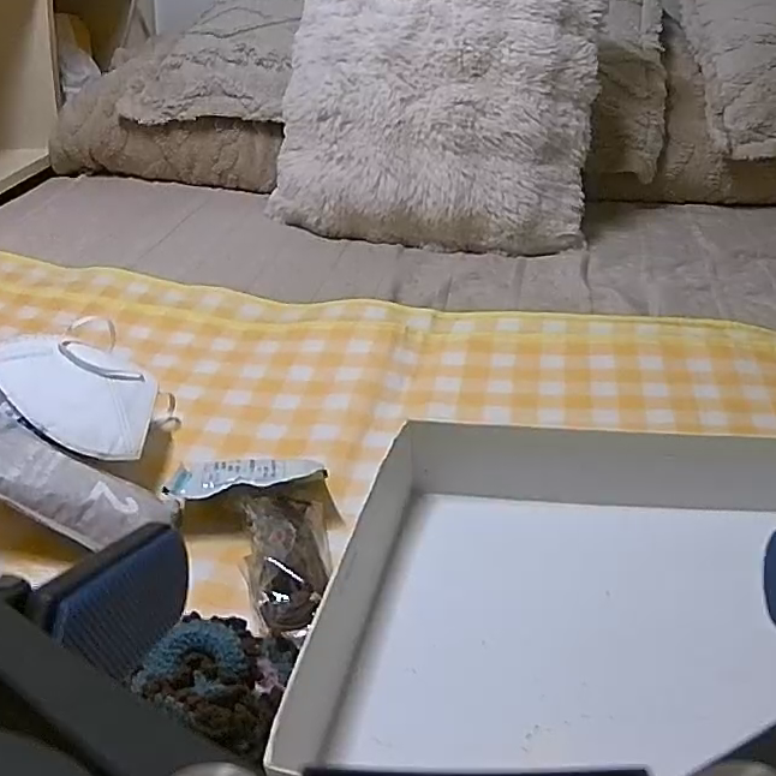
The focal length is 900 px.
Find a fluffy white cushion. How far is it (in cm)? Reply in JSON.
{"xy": [440, 90], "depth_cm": 92.1}
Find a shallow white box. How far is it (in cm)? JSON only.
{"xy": [539, 600], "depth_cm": 44.9}
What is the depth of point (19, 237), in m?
0.892
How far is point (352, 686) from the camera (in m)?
0.386
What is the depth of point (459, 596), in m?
0.452
